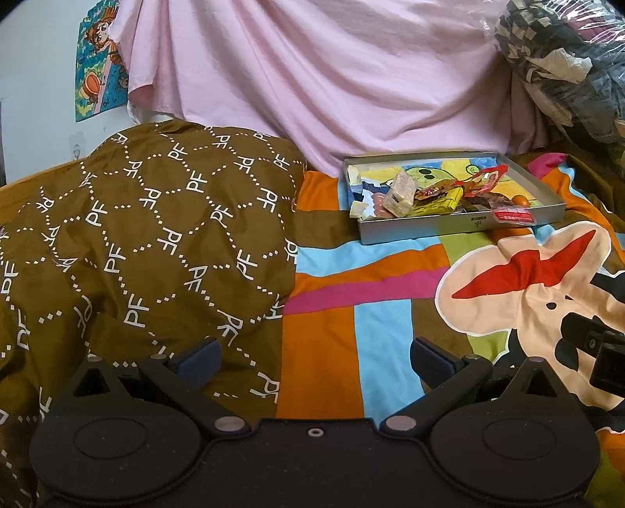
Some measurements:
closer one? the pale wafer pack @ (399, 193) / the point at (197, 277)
The point at (197, 277)
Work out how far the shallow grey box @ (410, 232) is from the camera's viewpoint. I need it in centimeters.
36.7 cm
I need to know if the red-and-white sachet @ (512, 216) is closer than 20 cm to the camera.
No
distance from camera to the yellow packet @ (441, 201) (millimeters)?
346 mm
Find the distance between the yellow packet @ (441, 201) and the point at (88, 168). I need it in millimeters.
485 mm
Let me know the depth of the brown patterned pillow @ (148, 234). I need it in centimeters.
29.8 cm
